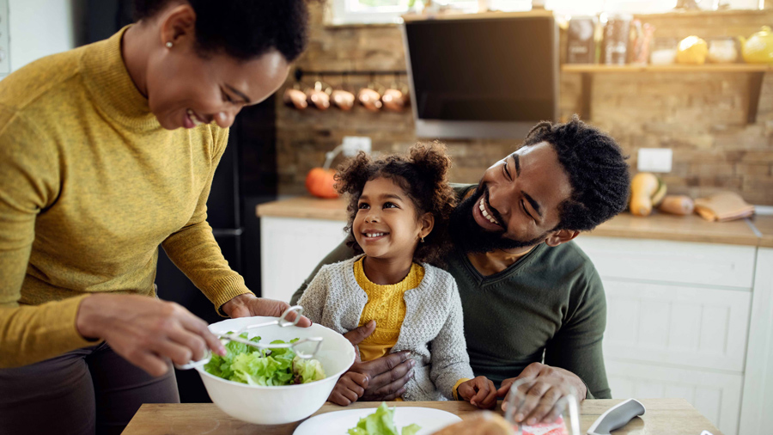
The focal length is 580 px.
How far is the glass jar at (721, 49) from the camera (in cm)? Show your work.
Edges: (707, 51), (738, 51)
Physical span ≈ 13.1 cm
Apparent span = 738 - 707 = 31 px
Depth = focal length · physical span / apparent span = 580 · 13.1 / 31 = 245.1 cm
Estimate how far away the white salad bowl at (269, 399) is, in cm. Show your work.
Edges: (184, 366), (332, 390)
Physical span ≈ 20.7 cm
Apparent span = √((332 - 184)² + (390 - 366)²) = 150 px
Depth = focal length · physical span / apparent span = 580 · 20.7 / 150 = 80.0 cm
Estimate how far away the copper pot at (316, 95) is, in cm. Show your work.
Edges: (308, 89), (328, 107)
Physical span ≈ 14.2 cm
Apparent span = √((328 - 308)² + (107 - 89)²) = 27 px
Depth = focal length · physical span / apparent span = 580 · 14.2 / 27 = 305.0 cm
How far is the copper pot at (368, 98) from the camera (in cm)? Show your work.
Edges: (357, 98), (380, 98)
Physical span ≈ 12.1 cm
Apparent span = 380 - 357 = 23 px
Depth = focal length · physical span / apparent span = 580 · 12.1 / 23 = 305.1 cm
